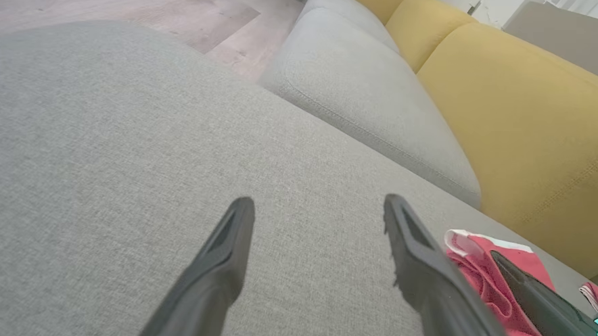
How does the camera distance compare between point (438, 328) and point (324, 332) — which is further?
point (324, 332)

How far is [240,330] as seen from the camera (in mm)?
189

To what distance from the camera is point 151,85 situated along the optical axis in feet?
1.086

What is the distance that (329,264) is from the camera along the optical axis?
0.837 ft

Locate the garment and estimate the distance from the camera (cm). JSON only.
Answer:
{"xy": [479, 257], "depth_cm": 24.3}

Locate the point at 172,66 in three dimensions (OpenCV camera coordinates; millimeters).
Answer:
(-145, -116, 388)

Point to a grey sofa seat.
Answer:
(357, 74)

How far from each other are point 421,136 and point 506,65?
20.51 inches

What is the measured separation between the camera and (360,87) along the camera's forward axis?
2.428 ft

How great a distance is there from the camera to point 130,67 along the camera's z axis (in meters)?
0.344

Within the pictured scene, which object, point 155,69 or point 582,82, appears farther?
point 582,82

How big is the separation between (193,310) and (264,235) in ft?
0.595

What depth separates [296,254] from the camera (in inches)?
9.76

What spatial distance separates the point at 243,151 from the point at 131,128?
0.306 feet

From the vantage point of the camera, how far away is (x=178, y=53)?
427mm

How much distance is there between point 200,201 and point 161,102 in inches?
4.97

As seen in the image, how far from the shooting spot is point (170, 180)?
0.808 feet

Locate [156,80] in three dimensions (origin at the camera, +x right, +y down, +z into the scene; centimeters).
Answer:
(-14.4, -8.9, 34.4)

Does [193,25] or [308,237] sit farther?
[193,25]
